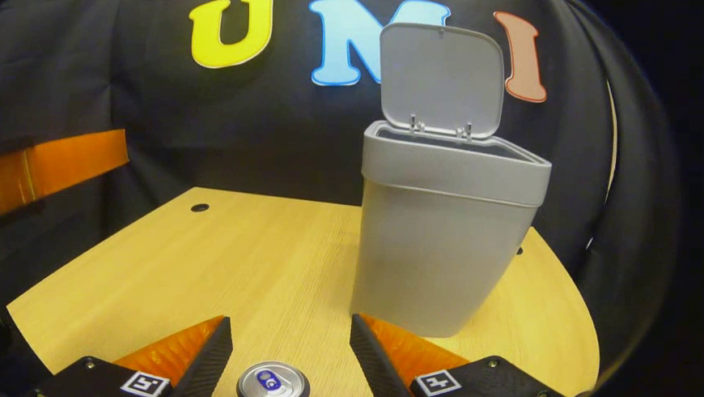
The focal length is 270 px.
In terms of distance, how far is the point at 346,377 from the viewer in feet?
0.764

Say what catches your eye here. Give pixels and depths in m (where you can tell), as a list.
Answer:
- desk [224, 259]: 0.409 m
- bin [445, 235]: 0.241 m
- can [273, 390]

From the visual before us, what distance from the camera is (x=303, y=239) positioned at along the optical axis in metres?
0.506

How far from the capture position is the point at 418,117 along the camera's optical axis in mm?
367

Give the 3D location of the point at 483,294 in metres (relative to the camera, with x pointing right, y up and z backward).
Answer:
(0.171, -0.127, -0.267)

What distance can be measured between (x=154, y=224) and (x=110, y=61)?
0.857 meters

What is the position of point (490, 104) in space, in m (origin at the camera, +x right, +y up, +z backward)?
(0.224, 0.161, -0.330)

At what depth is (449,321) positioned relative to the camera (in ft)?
0.955

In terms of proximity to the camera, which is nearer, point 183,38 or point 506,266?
point 506,266

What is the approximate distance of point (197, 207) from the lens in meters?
0.589

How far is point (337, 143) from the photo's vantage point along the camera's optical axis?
62.1 centimetres

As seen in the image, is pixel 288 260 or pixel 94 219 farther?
pixel 94 219

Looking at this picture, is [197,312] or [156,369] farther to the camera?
[197,312]

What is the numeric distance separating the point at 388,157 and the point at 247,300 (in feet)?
0.990

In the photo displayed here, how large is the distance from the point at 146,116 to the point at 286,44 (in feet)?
1.870

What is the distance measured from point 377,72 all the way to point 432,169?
0.428m

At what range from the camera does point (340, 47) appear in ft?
1.666

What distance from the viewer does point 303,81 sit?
55.9 centimetres
